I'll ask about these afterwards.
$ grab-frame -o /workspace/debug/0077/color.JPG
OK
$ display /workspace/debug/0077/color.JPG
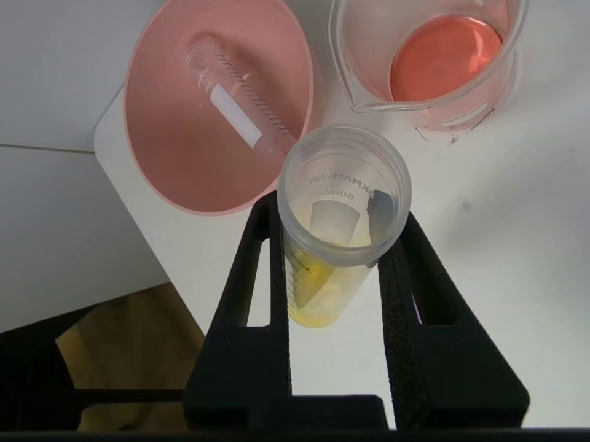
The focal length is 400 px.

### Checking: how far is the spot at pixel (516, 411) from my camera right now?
~2.5 inches.

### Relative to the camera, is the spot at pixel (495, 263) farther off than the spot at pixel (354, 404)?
Yes.

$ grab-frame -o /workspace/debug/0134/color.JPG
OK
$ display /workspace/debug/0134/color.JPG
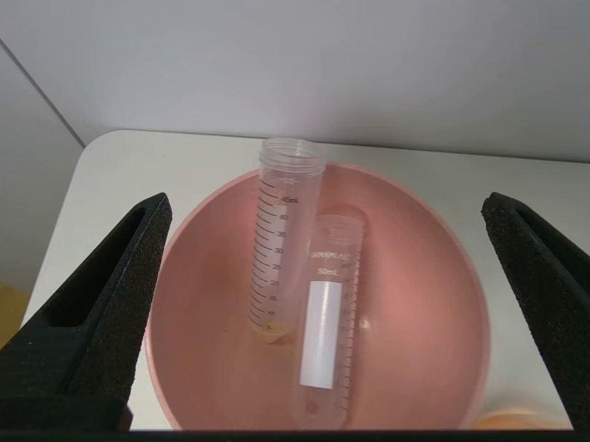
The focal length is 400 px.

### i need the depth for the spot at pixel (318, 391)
~7.4 inches.

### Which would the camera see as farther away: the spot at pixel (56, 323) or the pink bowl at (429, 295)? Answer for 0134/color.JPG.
The pink bowl at (429, 295).

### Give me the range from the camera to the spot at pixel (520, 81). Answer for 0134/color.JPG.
~9.2 inches.

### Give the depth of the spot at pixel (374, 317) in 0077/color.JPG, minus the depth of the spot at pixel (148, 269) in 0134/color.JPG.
7.5 inches.

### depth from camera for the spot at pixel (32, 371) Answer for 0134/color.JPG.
~2.5 inches.

